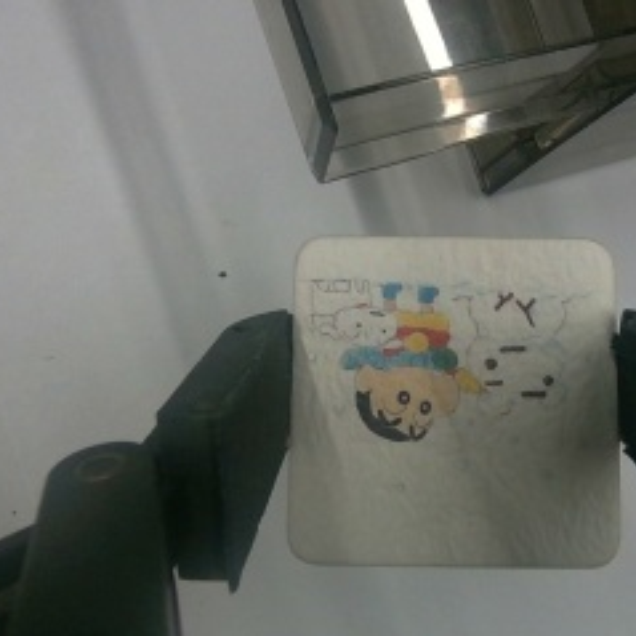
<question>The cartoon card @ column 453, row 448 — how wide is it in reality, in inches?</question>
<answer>The cartoon card @ column 453, row 448: about 1.9 inches.</answer>
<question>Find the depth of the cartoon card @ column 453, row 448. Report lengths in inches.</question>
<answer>The cartoon card @ column 453, row 448 sits about 3.4 inches away.</answer>
